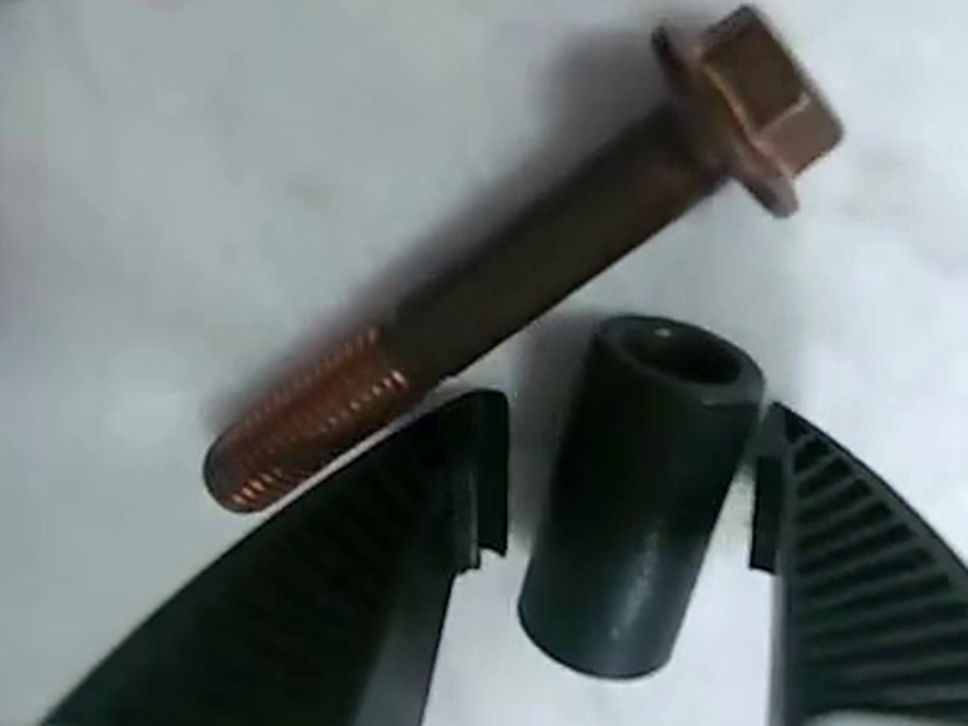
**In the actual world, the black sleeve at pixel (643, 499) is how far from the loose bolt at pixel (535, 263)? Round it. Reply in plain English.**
Best guess: 3 centimeters.

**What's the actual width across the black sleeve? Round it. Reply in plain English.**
2 centimeters wide.

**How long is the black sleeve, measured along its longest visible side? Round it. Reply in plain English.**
Best guess, 4 centimeters.

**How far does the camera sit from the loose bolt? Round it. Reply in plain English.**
That's 12 centimeters.

